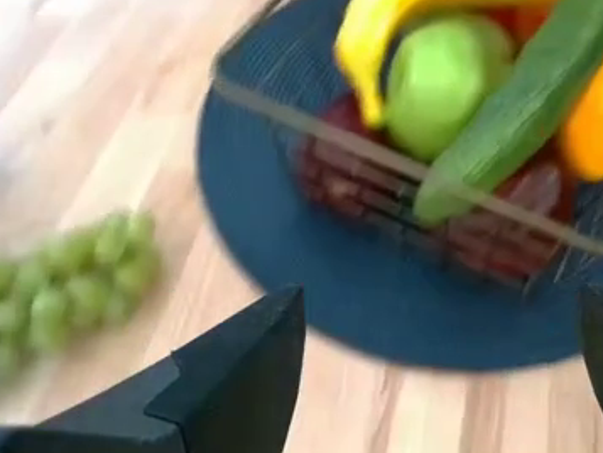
What is the distance between the camera and the surface at column 575, row 88? Reply in plain English.
The distance between the camera and the surface at column 575, row 88 comes out to 25.3 cm.
Is it the surface at column 527, row 88 or the surface at column 146, row 218 that's farther from the camera? Reply in plain English.
Between the surface at column 527, row 88 and the surface at column 146, row 218, the more distant from the lens is the surface at column 146, row 218.
What distance separates the surface at column 169, row 328 from the camera? Reply in plain English.
The estimated depth of the surface at column 169, row 328 from the camera is 34.5 cm.
Does the surface at column 186, row 369 sit beyond the 9 cm mark from the camera? Write 1 for yes and 0 for no.
0
Which of the surface at column 274, row 227 and the surface at column 477, row 242 is at the front, depth-wise? Reply in plain English.
In the depth comparison of the surface at column 274, row 227 and the surface at column 477, row 242, the closer one is the surface at column 477, row 242.
What's the distance between the surface at column 274, row 227 and the surface at column 169, row 328? Reply in plain English.
The real-world distance between the surface at column 274, row 227 and the surface at column 169, row 328 is approximately 8.8 cm.
